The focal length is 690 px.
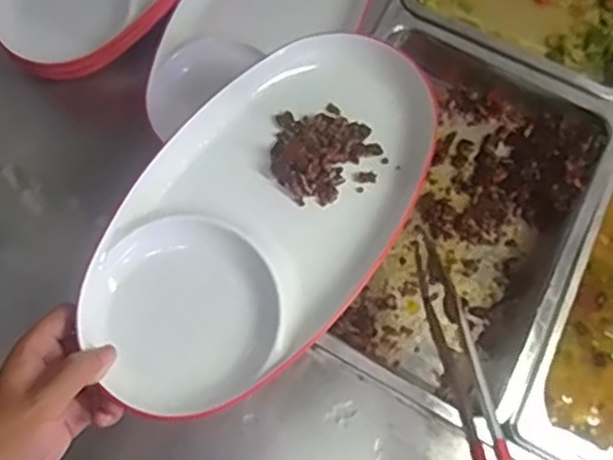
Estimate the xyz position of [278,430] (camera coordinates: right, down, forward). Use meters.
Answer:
(-0.027, 0.170, 0.611)

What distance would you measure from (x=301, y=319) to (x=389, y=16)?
38.6 centimetres

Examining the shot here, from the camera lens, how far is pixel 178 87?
0.664 m

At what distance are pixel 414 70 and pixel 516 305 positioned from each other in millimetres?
255

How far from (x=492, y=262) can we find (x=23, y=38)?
1.685ft

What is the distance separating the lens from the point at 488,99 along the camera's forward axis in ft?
2.475

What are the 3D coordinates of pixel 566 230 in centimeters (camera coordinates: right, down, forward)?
(23.7, -0.2, 68.6)

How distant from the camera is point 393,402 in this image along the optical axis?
2.051ft

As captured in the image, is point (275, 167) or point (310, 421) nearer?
point (275, 167)

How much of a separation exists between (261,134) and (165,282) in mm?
145

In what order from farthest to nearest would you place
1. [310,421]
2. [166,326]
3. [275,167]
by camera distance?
[310,421] > [275,167] > [166,326]

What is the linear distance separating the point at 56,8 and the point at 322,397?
44.9 centimetres

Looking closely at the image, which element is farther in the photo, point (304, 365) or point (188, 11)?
point (188, 11)

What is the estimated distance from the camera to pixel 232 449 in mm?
602

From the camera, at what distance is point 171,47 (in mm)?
708

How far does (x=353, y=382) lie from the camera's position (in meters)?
0.626

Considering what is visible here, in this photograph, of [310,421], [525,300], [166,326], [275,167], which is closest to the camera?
[166,326]

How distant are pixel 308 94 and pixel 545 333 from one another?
0.297 metres

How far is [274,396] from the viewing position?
2.021 feet

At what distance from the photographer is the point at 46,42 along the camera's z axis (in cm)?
64.4

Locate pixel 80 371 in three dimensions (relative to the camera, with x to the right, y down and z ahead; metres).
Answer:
(-0.147, 0.091, 0.440)

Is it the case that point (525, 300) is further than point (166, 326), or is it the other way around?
point (525, 300)

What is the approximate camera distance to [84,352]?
0.449m
